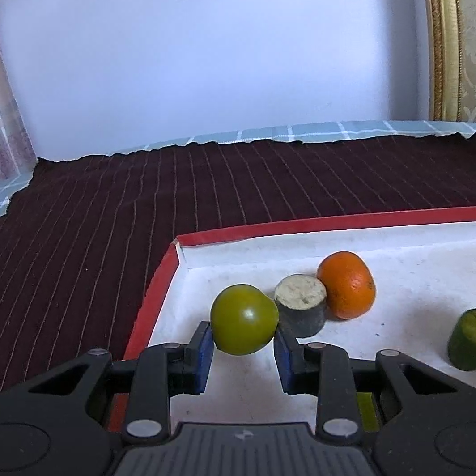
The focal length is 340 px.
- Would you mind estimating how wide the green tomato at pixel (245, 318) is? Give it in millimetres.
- 29 millimetres
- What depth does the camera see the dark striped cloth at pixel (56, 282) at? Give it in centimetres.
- 29.4 centimetres
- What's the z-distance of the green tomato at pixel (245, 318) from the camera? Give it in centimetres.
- 13.8 centimetres
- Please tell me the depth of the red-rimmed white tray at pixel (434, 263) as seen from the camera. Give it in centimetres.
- 23.9 centimetres
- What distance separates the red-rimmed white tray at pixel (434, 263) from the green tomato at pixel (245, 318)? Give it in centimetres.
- 18.5 centimetres
